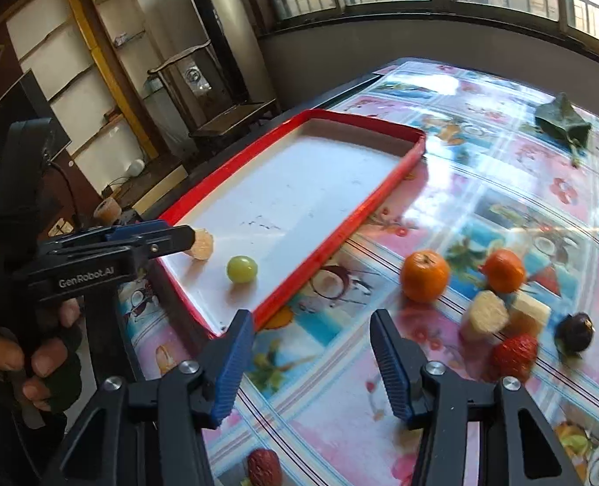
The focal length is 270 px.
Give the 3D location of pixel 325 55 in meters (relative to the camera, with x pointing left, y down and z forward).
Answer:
(-0.150, -1.169, 1.379)

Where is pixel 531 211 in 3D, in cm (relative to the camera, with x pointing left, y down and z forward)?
(-21.8, -3.1, 18.4)

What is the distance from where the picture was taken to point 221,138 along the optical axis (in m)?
1.268

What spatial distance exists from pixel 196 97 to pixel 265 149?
140.6 cm

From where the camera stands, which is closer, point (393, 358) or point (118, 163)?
point (393, 358)

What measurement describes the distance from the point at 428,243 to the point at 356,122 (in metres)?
0.202

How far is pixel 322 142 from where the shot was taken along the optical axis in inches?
13.61

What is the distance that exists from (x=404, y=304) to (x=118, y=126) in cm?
208.9

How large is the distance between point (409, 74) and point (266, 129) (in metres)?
0.326

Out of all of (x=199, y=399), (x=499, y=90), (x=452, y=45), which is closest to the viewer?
(x=199, y=399)

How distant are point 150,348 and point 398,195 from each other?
0.911ft

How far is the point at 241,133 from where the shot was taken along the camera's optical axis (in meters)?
1.400

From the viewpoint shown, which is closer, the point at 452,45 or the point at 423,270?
the point at 423,270

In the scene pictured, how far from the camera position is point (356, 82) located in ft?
1.609

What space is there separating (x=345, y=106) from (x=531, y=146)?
30.9cm

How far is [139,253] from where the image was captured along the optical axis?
0.136 meters

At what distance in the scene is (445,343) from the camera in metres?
0.150

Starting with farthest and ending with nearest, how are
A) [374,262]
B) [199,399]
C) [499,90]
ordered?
[499,90] > [374,262] > [199,399]

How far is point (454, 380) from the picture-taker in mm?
61

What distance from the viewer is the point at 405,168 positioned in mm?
234

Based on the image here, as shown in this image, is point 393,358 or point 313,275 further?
point 313,275

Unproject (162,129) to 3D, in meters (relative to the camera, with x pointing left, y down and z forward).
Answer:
(0.995, -0.821, 1.656)

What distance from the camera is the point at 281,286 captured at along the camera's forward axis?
0.598 feet
